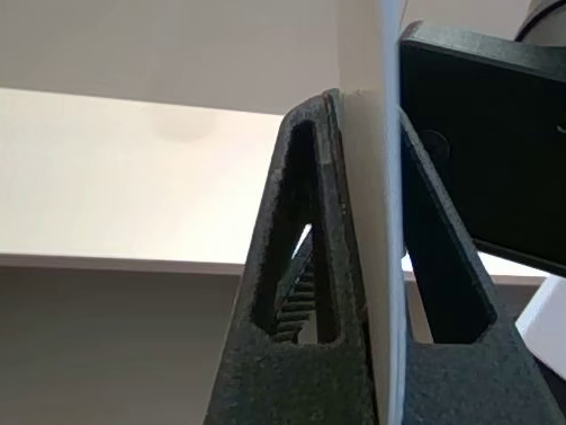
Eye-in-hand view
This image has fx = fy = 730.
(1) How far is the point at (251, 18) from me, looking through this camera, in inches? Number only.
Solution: 46.4
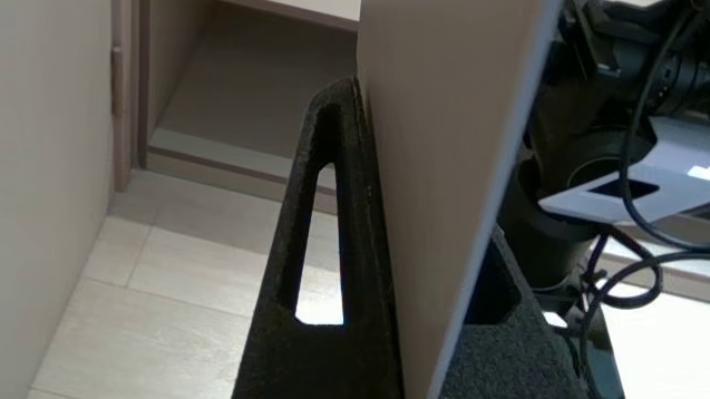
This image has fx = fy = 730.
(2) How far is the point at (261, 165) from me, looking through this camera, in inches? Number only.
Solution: 49.2
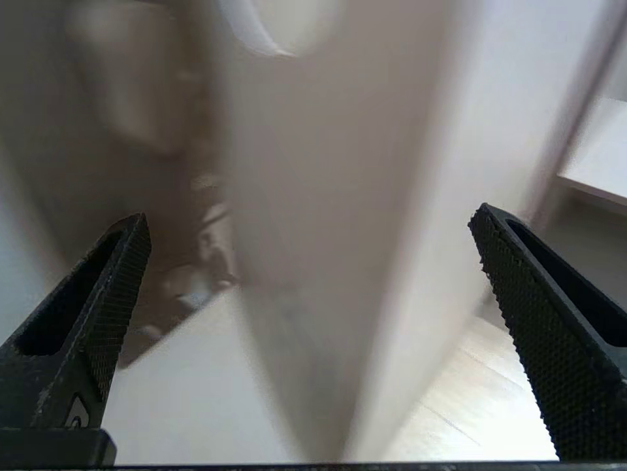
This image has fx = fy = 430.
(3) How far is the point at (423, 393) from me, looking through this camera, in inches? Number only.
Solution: 37.6
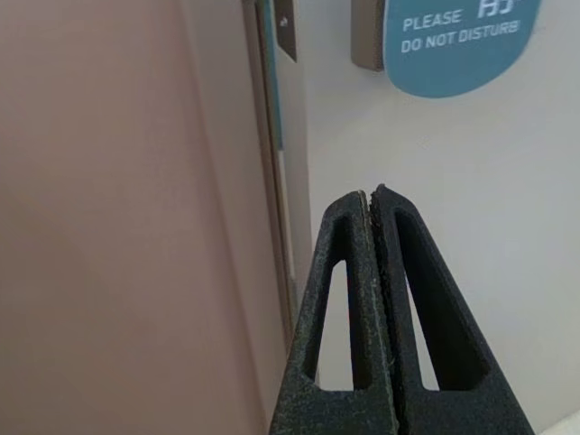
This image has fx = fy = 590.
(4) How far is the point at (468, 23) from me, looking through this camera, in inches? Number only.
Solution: 11.2
